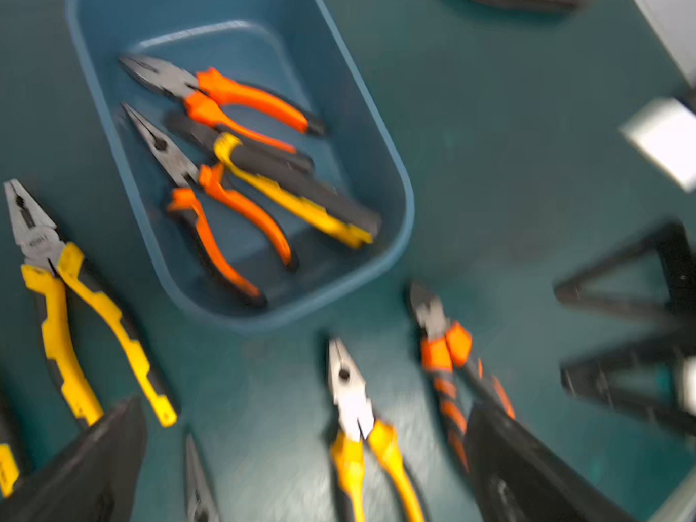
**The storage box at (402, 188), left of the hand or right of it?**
right

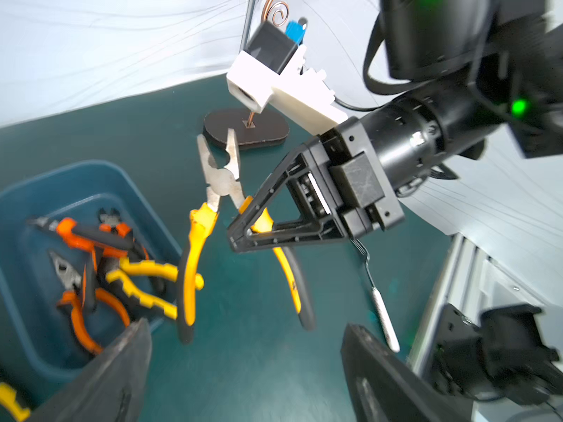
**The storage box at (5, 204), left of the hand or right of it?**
left

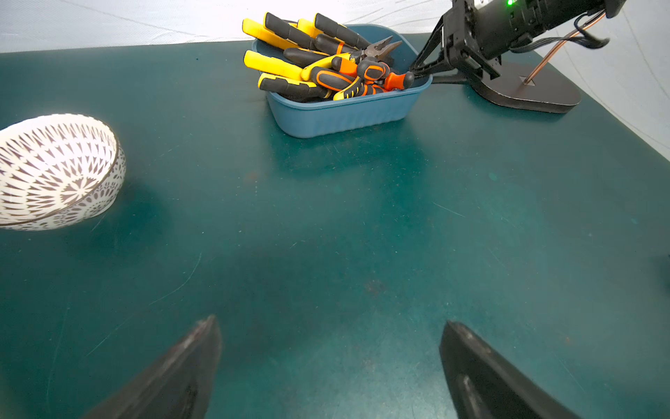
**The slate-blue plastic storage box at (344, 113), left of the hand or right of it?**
right

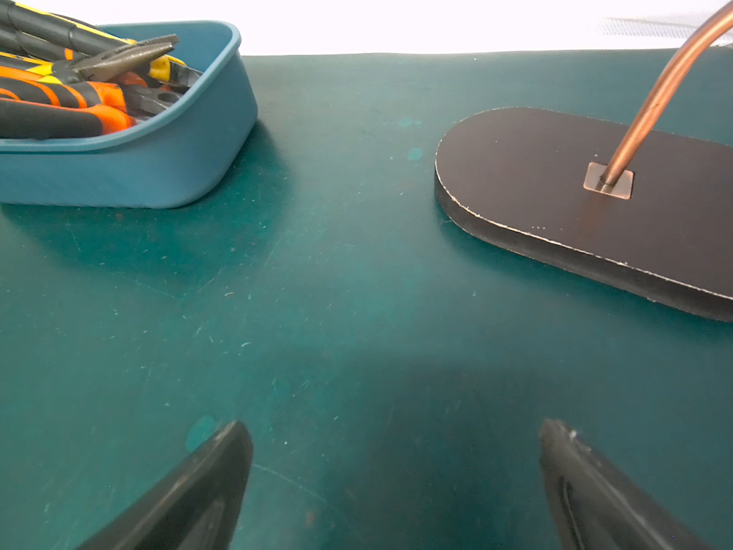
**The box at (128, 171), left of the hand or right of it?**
left

